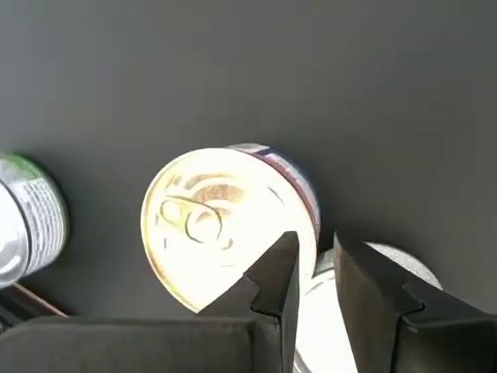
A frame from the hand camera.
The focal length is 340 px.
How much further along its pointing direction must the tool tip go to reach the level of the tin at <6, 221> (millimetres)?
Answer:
87 millimetres or so.
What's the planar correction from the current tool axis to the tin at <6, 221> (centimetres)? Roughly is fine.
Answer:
You'd move 18 centimetres to the left and 3 centimetres down.
